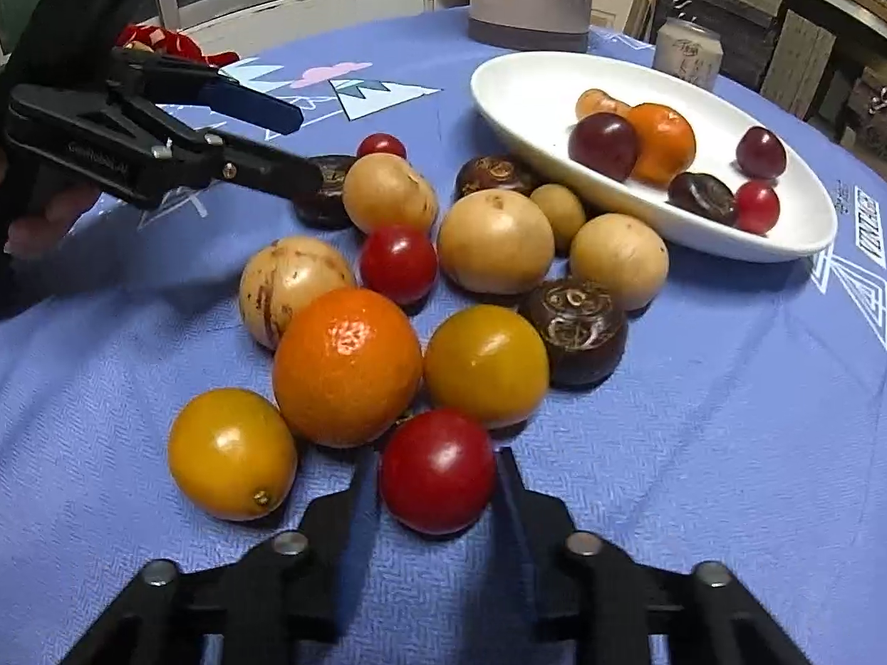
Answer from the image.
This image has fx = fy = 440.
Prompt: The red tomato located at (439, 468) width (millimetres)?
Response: approximately 30 mm

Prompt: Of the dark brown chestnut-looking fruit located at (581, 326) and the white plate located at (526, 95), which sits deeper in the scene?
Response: the white plate

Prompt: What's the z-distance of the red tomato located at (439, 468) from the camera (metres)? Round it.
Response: approximately 0.10 m

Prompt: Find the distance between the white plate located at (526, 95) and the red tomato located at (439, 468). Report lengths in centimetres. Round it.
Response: approximately 29 cm

